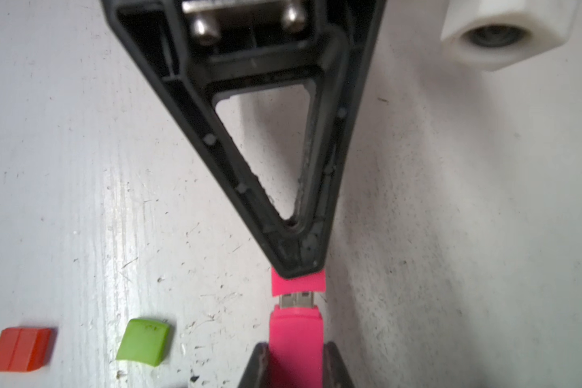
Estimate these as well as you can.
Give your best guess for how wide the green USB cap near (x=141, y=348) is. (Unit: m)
0.020m
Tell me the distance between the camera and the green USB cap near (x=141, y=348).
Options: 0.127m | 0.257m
0.127m
